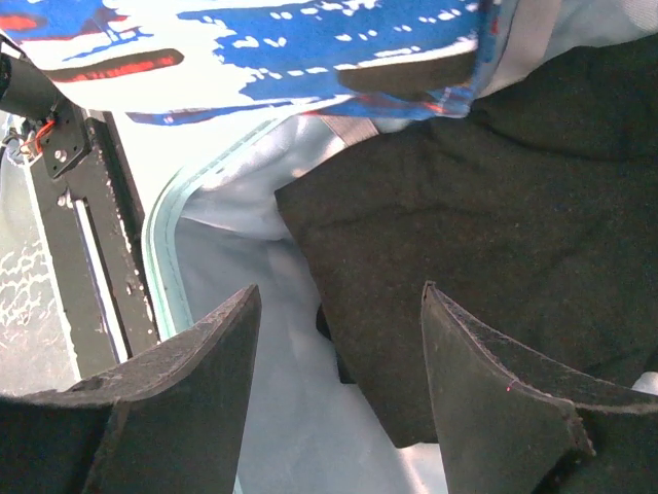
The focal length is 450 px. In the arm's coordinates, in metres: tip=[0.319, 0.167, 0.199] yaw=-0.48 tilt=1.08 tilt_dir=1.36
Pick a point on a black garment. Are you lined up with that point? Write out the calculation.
Black garment: pixel (579, 205)
Spot straight below the gripper: (457, 299)
Gap right in the picture ≈ 0.079 m
Gap up in the picture ≈ 0.052 m
Picture right, in the arm's axes = (cos(yaw), sin(yaw)) = (cos(-0.48), sin(-0.48)) = (0.887, -0.462)
Picture up, in the arm's axes = (-sin(yaw), cos(yaw)) = (0.462, 0.887)
Move = gap right * picture right + gap up * picture up = 0.079 * (0.887, -0.462) + 0.052 * (0.462, 0.887) = (0.094, 0.010) m
Target = tip + move = (0.319, 0.167) + (0.094, 0.010) = (0.413, 0.177) m
Distance to move = sqrt(0.094^2 + 0.010^2) = 0.095 m
Lined up (within 0.02 m)? 0.095 >= 0.02, so no
